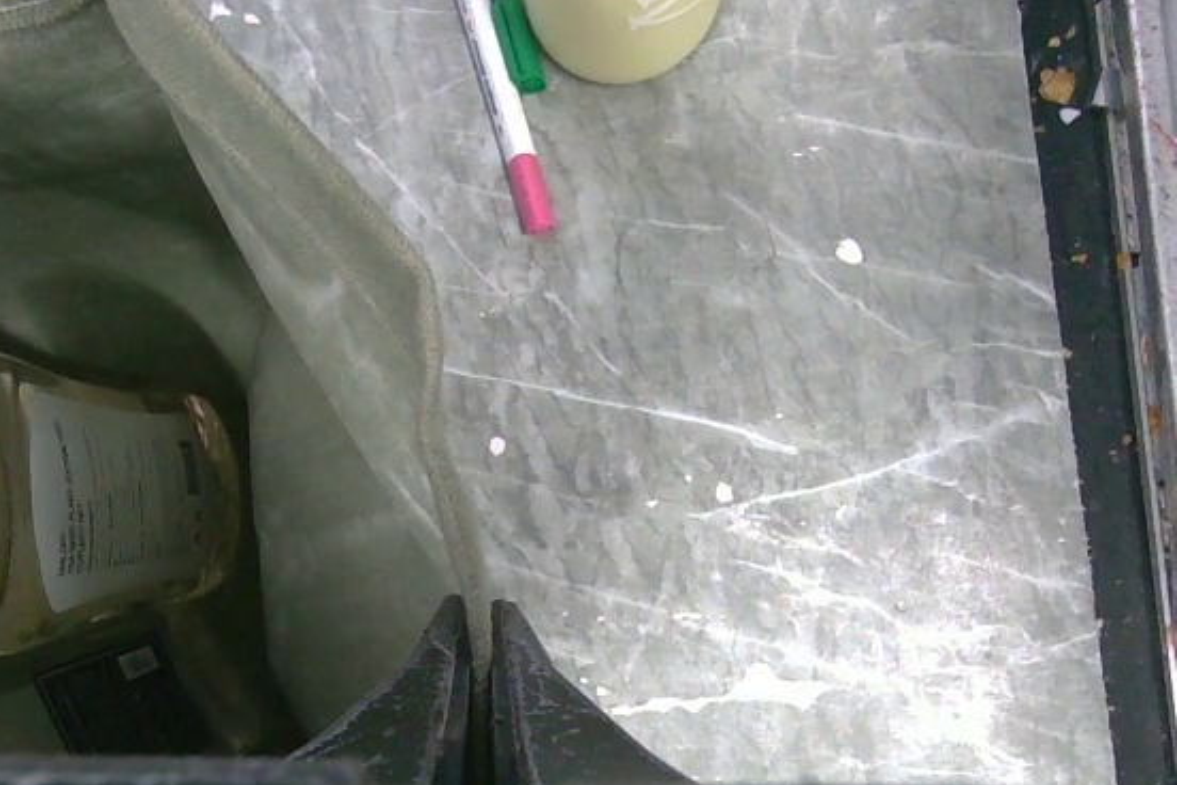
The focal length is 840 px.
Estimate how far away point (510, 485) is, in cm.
35.2
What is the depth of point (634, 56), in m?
0.310
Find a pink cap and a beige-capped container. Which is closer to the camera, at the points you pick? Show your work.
Pink cap: pixel (525, 171), depth ≈ 33.6 cm
Beige-capped container: pixel (615, 39), depth ≈ 29.7 cm
Comparison: 29.7 < 33.6
Closer to the camera: beige-capped container
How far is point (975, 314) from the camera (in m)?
0.322
